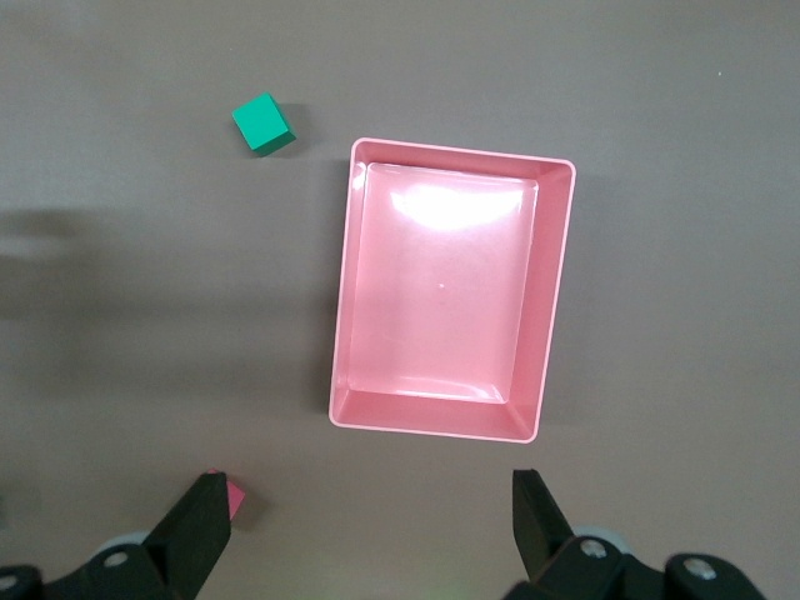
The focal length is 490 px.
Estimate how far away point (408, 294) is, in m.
0.640
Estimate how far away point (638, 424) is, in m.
0.672
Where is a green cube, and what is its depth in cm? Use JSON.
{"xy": [265, 128], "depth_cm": 56.0}
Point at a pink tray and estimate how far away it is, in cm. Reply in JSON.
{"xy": [456, 231], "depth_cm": 62.7}
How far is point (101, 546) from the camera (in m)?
0.691
